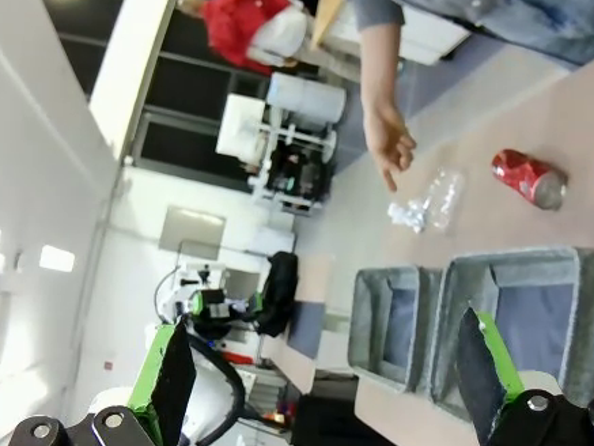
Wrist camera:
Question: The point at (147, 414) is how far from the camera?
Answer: 10.3cm, roughly.

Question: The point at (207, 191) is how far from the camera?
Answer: 592.8cm, roughly.

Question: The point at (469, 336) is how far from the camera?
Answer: 13.5cm, roughly.

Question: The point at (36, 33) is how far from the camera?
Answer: 261.0cm, roughly.

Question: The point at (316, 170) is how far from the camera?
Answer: 473.8cm, roughly.

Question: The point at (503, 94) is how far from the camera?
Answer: 225.8cm, roughly.

